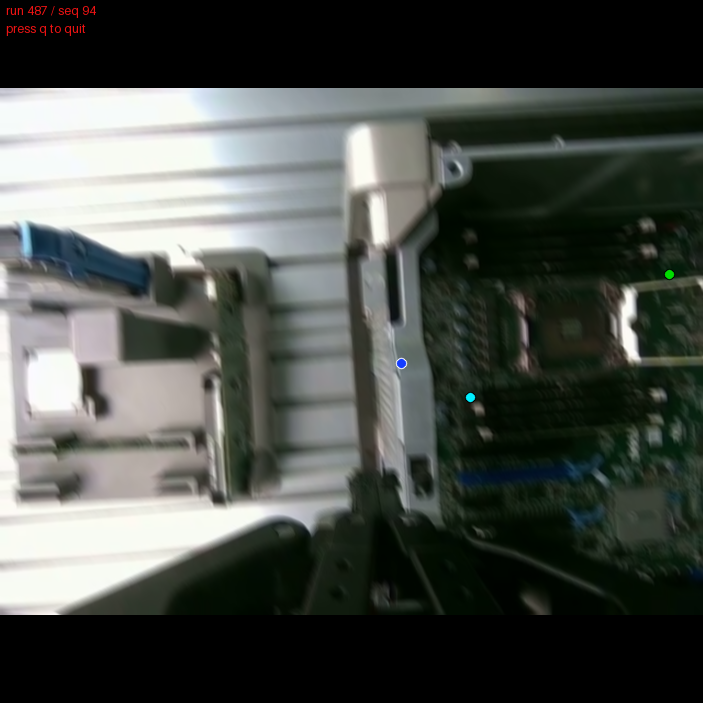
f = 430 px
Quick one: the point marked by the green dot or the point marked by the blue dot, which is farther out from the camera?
The point marked by the green dot, it's more distant.
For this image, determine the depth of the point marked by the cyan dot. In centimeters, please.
34.8 centimetres, roughly.
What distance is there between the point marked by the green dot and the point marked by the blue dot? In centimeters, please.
About 29.2 centimetres, straight-line.
